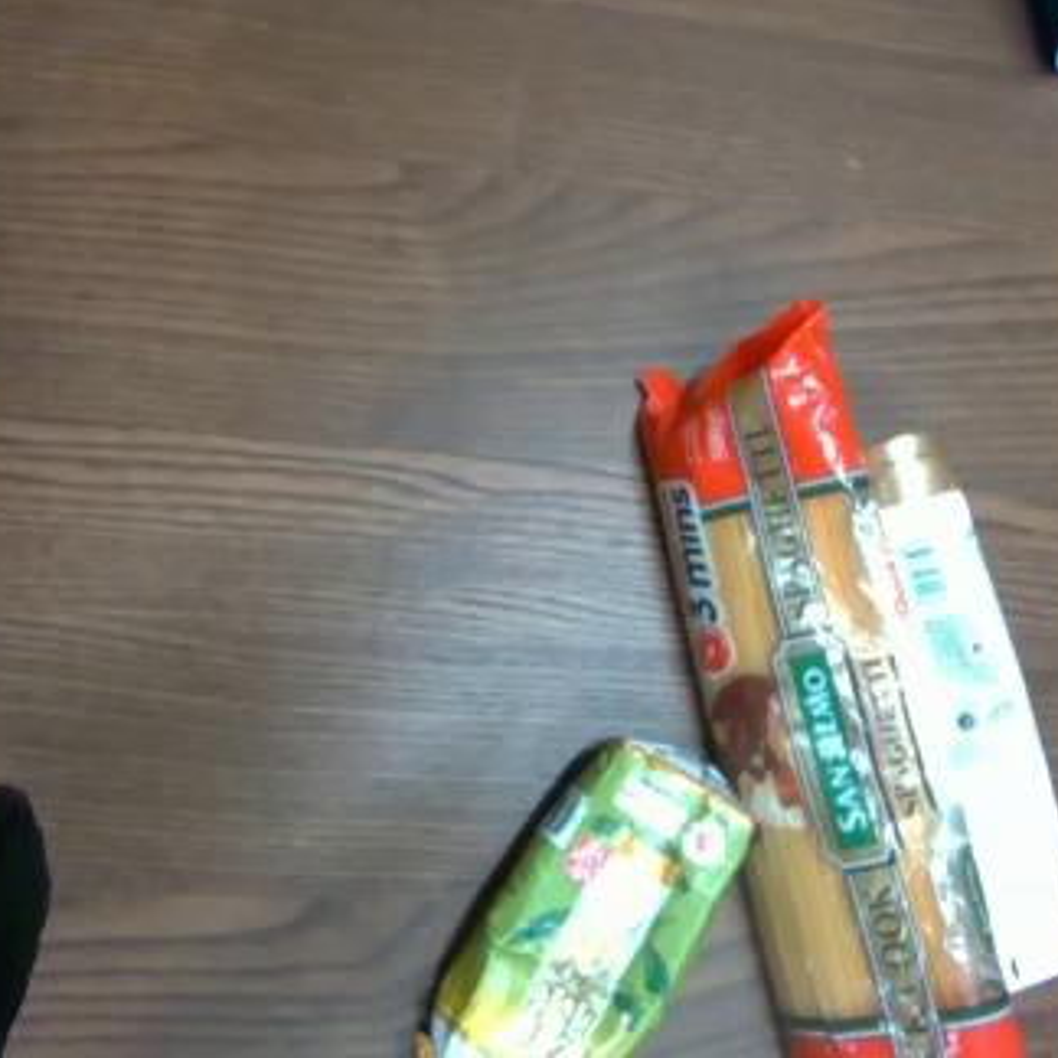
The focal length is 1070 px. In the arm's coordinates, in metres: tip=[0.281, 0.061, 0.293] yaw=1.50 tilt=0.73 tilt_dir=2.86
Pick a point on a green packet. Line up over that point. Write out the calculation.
Green packet: at (615, 880)
Where the gripper would land: (424, 768)
Error right in the image ≈ 0.065 m
Error up in the image ≈ -0.036 m
Image right, in the arm's axes = (cos(yaw), sin(yaw)) = (cos(1.50), sin(1.50)) = (0.071, 0.997)
Image up, in the arm's axes = (-sin(yaw), cos(yaw)) = (-0.997, 0.071)
Move = error right × image right + error up × image up = 0.065 × (0.071, 0.997) + (-0.036) × (-0.997, 0.071) = (0.041, 0.062) m
Target = tip + move = (0.281, 0.061) + (0.041, 0.062) = (0.322, 0.123) m
Length of the move = √(0.041² + 0.062²) = 0.074 m
Lined up to begin with (within 0.02 m)? 0.074 ≥ 0.02, so no
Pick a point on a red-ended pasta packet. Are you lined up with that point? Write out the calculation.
Red-ended pasta packet: at (811, 700)
Where the gripper would land: (424, 768)
Error right in the image ≈ 0.131 m
Error up in the image ≈ 0.024 m
Image right, in the arm's axes = (cos(yaw), sin(yaw)) = (cos(1.50), sin(1.50)) = (0.071, 0.997)
Image up, in the arm's axes = (-sin(yaw), cos(yaw)) = (-0.997, 0.071)
Move = error right × image right + error up × image up = 0.131 × (0.071, 0.997) + 0.024 × (-0.997, 0.071) = (-0.015, 0.132) m
Target = tip + move = (0.281, 0.061) + (-0.015, 0.132) = (0.266, 0.193) m
Length of the move = √((-0.015)² + 0.132²) = 0.133 m
Lined up (within 0.02 m)? 0.133 ≥ 0.02, so no
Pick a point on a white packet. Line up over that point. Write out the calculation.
White packet: at (974, 733)
Where the gripper would land: (424, 768)
Error right in the image ≈ 0.199 m
Error up in the image ≈ 0.014 m
Image right, in the arm's axes = (cos(yaw), sin(yaw)) = (cos(1.50), sin(1.50)) = (0.071, 0.997)
Image up, in the arm's axes = (-sin(yaw), cos(yaw)) = (-0.997, 0.071)
Move = error right × image right + error up × image up = 0.199 × (0.071, 0.997) + 0.014 × (-0.997, 0.071) = (0.000, 0.199) m
Target = tip + move = (0.281, 0.061) + (0.000, 0.199) = (0.281, 0.260) m
Length of the move = √(0.000² + 0.199²) = 0.199 m
Lined up to begin with (within 0.02 m)? 0.199 ≥ 0.02, so no
